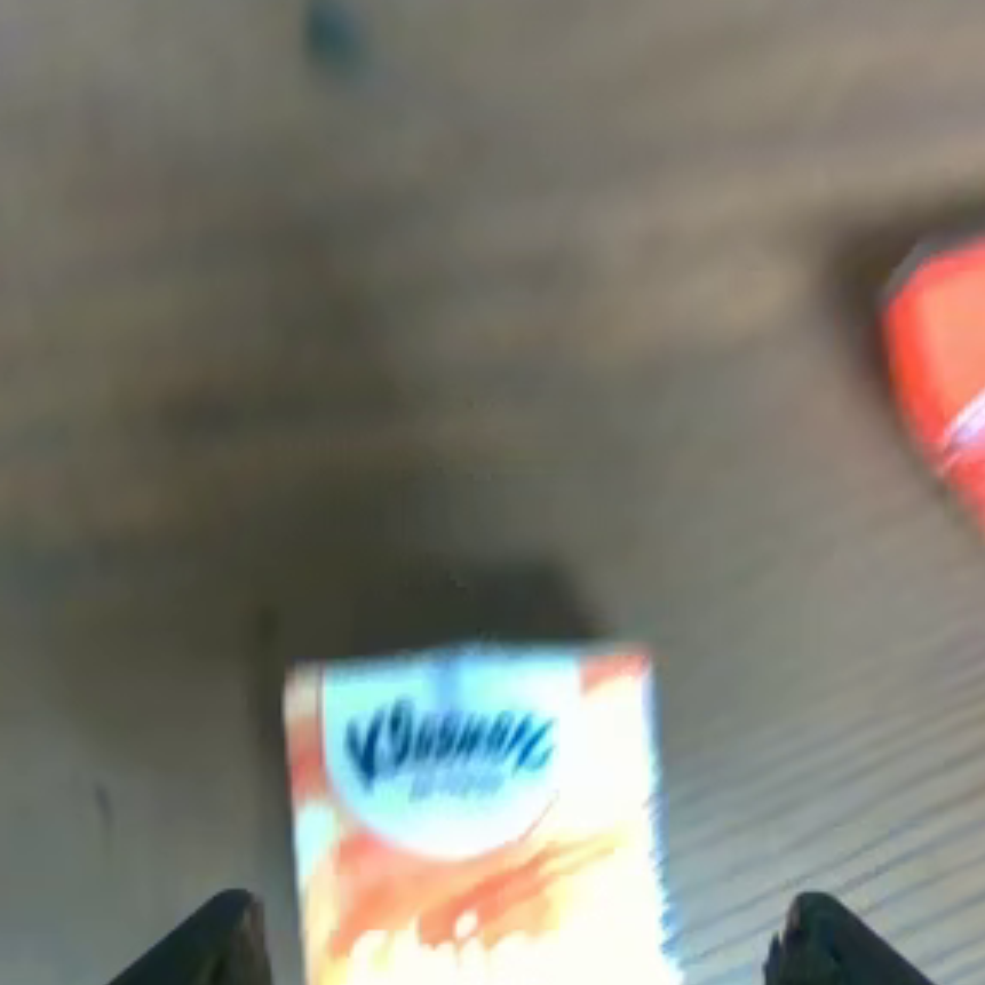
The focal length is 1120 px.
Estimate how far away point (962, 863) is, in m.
0.19
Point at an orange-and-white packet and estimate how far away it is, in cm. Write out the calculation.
Position in the image: (492, 972)
Endpoints: (303, 933), (662, 902)
Apparent span = √((662 - 303)² + (933 - 902)²) = 360 px
Real span ≈ 4.8 cm
Depth = focal length · real span / apparent span = 1120 · 4.8 / 360 = 14.9 cm
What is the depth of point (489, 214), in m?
0.20
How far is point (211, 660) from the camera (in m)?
0.18
